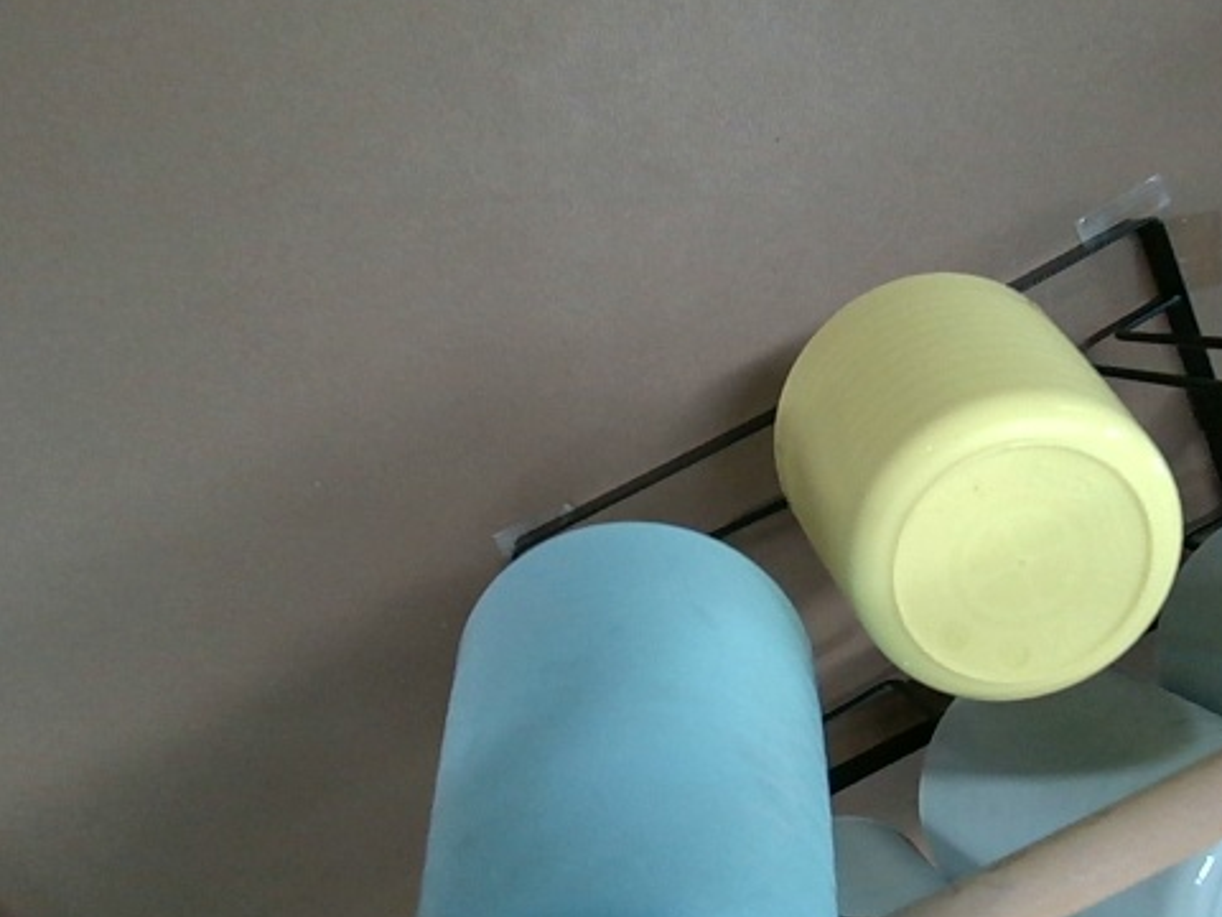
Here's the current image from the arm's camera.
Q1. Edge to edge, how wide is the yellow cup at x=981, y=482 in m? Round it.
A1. 0.06 metres

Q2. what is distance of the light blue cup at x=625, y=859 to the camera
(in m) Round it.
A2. 0.12 metres

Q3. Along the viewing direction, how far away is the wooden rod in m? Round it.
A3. 0.17 metres

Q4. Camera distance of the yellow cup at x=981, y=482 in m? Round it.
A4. 0.16 metres

